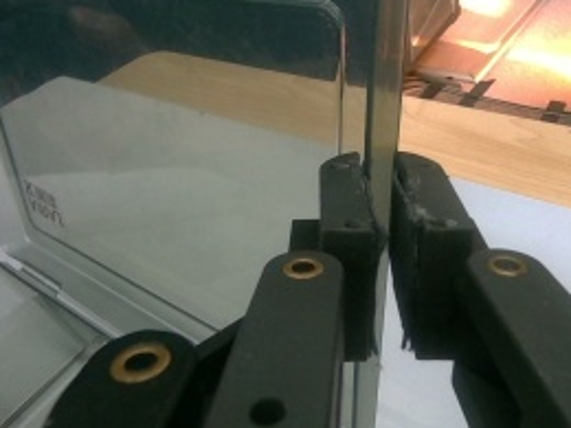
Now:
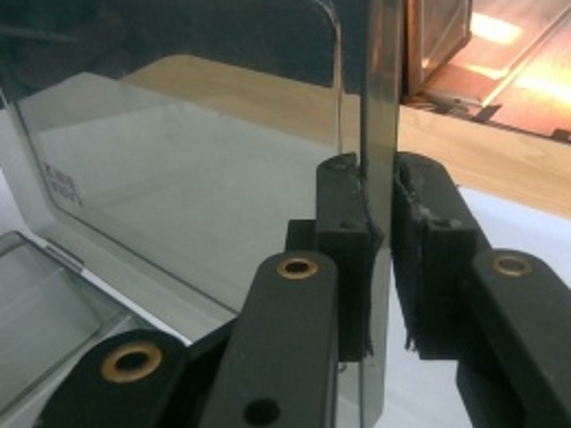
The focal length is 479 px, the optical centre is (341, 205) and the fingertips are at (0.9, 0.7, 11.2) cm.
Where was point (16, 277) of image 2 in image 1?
out of view
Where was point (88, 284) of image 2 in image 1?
[64, 308]
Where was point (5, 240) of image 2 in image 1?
out of view
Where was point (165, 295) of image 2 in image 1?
[145, 316]
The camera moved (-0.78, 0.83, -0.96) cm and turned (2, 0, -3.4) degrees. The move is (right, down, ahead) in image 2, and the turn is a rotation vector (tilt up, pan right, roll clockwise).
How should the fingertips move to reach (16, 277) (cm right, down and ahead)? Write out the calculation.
In image 1: out of view, so can't triangulate
Depth ≈ 21.6 cm
Right of the camera ≈ -14.8 cm
Down from the camera ≈ 3.3 cm
Offset = (right, down, depth) - fingertips = (-14.8, 3.3, 21.6) - (0.9, 0.7, 11.2) = (-15.7, 2.6, 10.4) cm
Between the fingers? no
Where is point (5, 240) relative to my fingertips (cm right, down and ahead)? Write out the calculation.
In image 1: out of view, so can't triangulate
Depth ≈ 22.4 cm
Right of the camera ≈ -15.9 cm
Down from the camera ≈ 1.6 cm
Offset = (right, down, depth) - fingertips = (-15.9, 1.6, 22.4) - (0.9, 0.7, 11.2) = (-16.8, 0.9, 11.2) cm
Between the fingers? no
